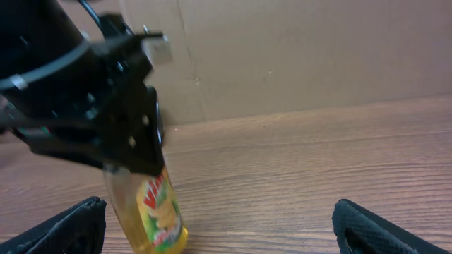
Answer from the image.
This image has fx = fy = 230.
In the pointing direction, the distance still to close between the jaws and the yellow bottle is 83 millimetres.
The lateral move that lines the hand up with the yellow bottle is 71 millimetres left.
